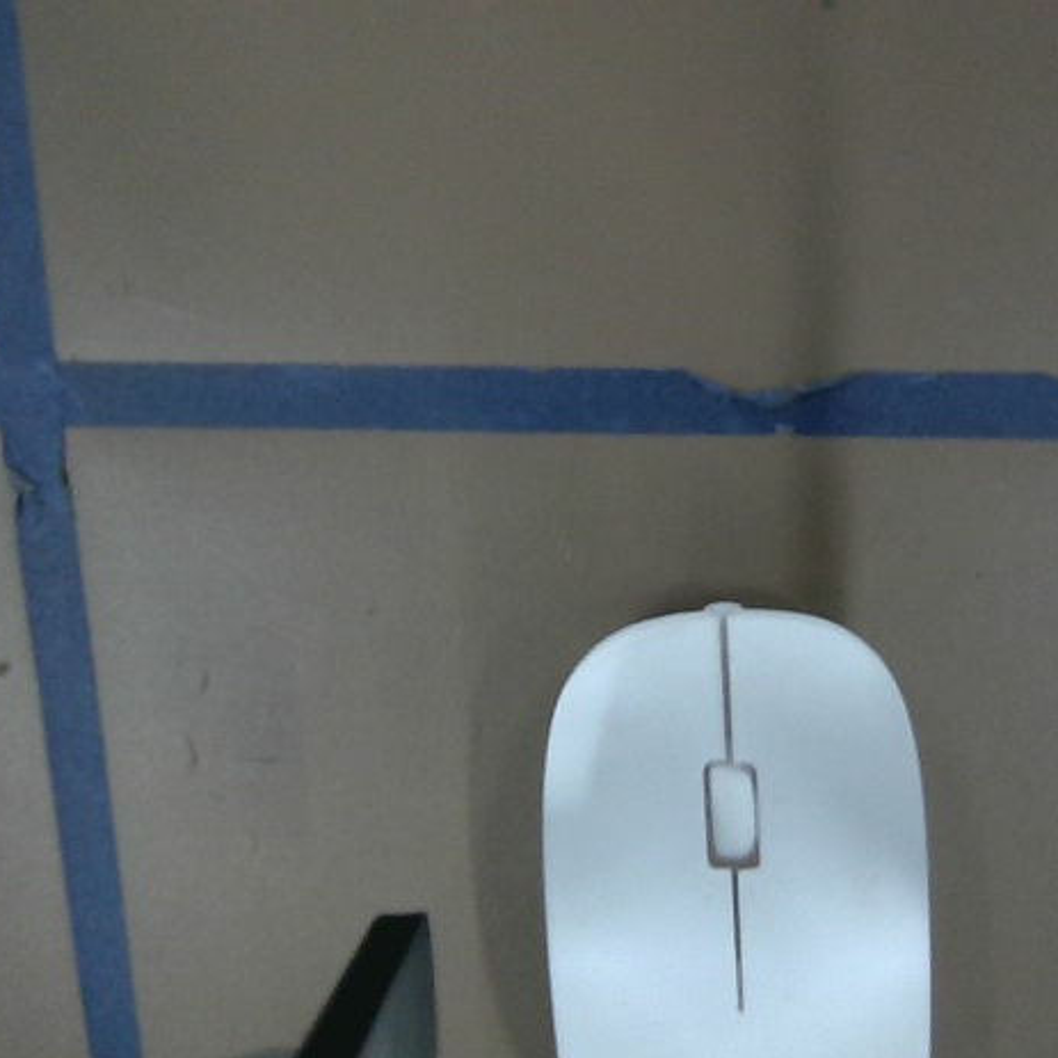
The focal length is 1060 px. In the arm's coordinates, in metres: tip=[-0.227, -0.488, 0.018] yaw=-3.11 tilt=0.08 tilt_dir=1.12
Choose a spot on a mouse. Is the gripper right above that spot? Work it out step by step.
Mouse: at (734, 858)
Spot straight below the gripper: (747, 931)
Offset right in the image ≈ -0.002 m
Offset up in the image ≈ 0.013 m
Image right, in the arm's axes = (cos(yaw), sin(yaw)) = (cos(-3.11), sin(-3.11)) = (-1.000, -0.032)
Image up, in the arm's axes = (-sin(yaw), cos(yaw)) = (0.032, -1.000)
Move = offset right · image right + offset up · image up = -0.002 · (-1.000, -0.032) + 0.013 · (0.032, -1.000) = (0.002, -0.013) m
New position = tip + move = (-0.227, -0.488) + (0.002, -0.013) = (-0.225, -0.501) m
Length of the move = √(0.002² + (-0.013)²) = 0.013 m
Lined up (within 0.02 m)? 0.013 < 0.02, so yes
